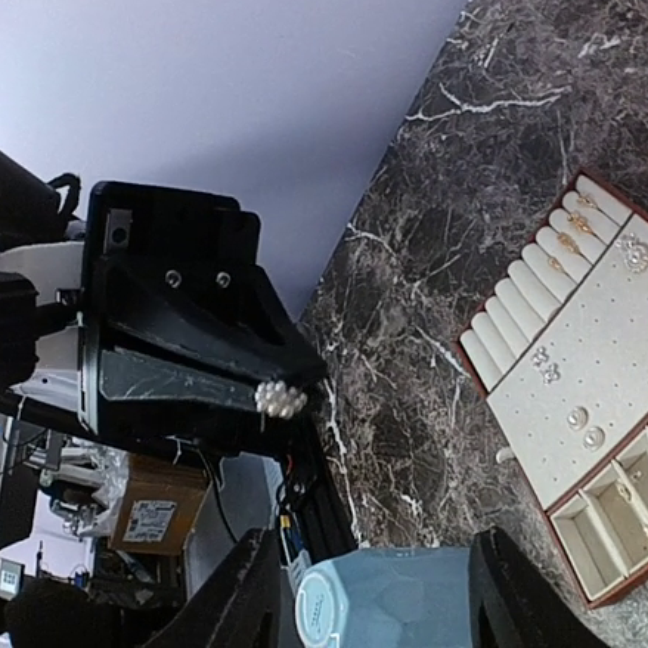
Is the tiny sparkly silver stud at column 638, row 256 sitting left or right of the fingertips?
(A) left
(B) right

(B) right

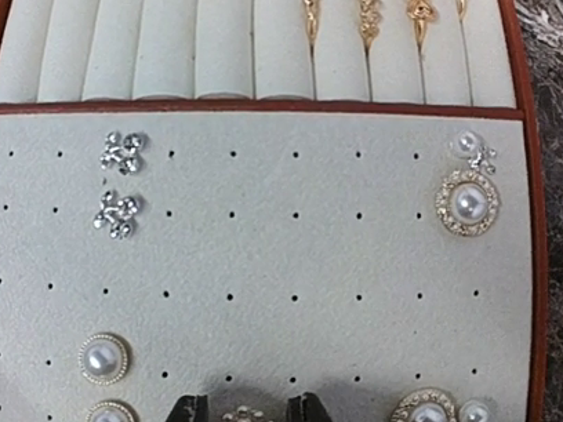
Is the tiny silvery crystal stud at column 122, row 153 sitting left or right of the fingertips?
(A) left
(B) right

(A) left

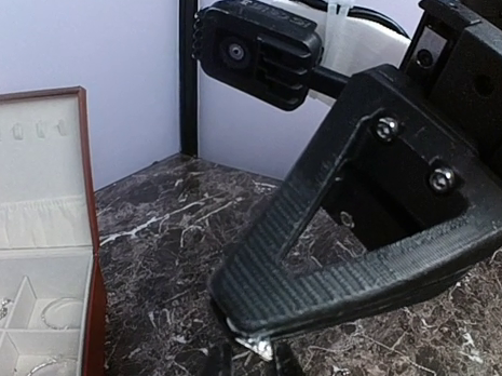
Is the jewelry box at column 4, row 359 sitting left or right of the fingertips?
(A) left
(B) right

(A) left

